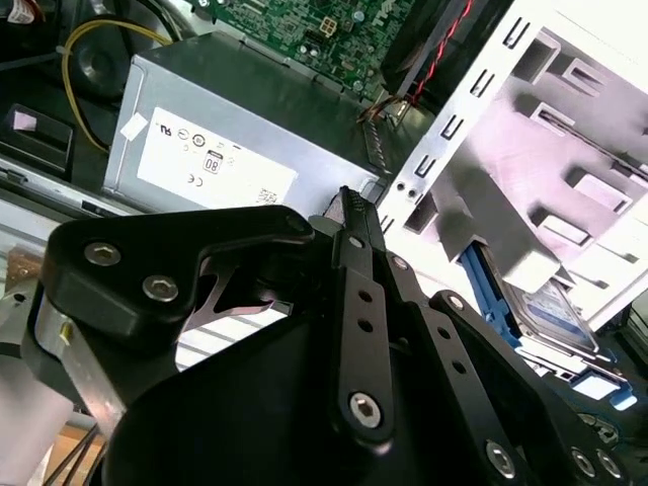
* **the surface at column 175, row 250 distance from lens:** 8.5 cm.
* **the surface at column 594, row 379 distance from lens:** 28.6 cm.
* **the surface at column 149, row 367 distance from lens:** 7.2 cm.
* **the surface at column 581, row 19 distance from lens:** 30.4 cm.
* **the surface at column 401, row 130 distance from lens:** 28.7 cm.
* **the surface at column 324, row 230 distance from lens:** 13.0 cm.
